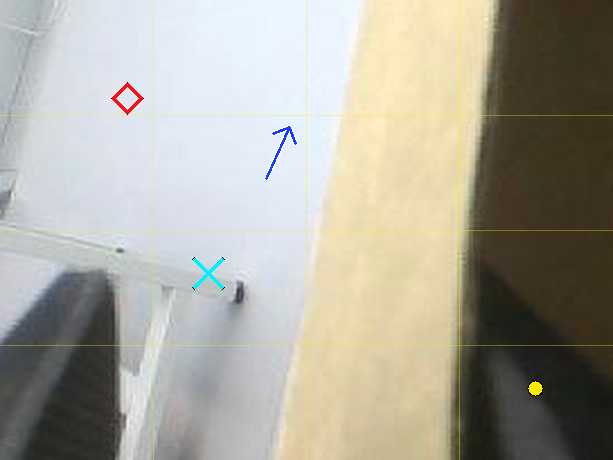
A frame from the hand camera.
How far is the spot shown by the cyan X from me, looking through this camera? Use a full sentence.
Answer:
The distance from the camera to the spot shown by the cyan X is 2.93m.
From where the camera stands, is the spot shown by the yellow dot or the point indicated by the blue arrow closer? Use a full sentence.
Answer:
Of the spot shown by the yellow dot and the point indicated by the blue arrow, the one in front from the camera's view is the spot shown by the yellow dot.
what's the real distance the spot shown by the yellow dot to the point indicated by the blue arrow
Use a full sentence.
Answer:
Between the spot shown by the yellow dot and the point indicated by the blue arrow, the distance is 2.63m.
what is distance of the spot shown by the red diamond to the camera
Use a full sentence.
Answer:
Seen from the camera, the spot shown by the red diamond lies at a depth of 3.89m.
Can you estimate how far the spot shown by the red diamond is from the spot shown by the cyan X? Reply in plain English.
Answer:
Straight-line distance, the spot shown by the cyan X to the spot shown by the red diamond: 1.18m.
